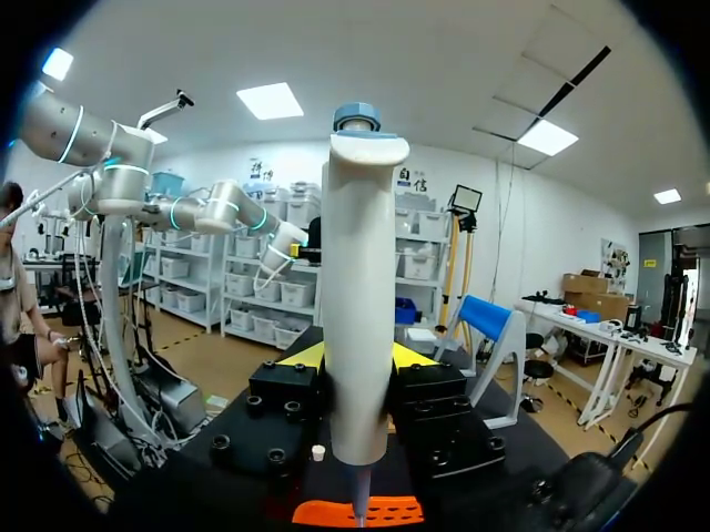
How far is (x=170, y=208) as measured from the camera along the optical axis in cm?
65.0

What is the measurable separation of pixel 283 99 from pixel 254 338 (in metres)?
2.557

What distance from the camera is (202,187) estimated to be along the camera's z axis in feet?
8.112

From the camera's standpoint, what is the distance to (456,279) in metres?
2.589

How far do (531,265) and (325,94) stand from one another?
323.3cm

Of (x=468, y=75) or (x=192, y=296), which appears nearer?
(x=468, y=75)

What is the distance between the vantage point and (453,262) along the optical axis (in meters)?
1.996

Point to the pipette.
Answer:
[357,300]

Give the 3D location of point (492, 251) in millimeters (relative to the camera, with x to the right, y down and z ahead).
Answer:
(1645, -99, 2590)

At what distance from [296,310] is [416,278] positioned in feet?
3.951

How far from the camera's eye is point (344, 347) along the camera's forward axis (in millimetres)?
83

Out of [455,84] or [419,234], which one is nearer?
[455,84]

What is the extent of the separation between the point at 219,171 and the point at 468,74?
3425 millimetres

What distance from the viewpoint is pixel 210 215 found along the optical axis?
636mm

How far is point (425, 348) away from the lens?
2.723 feet

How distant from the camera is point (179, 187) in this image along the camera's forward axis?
268.3 centimetres

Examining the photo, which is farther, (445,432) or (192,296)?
(192,296)

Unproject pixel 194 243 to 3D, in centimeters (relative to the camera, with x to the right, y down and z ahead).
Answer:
(-202.5, -19.3, 235.2)
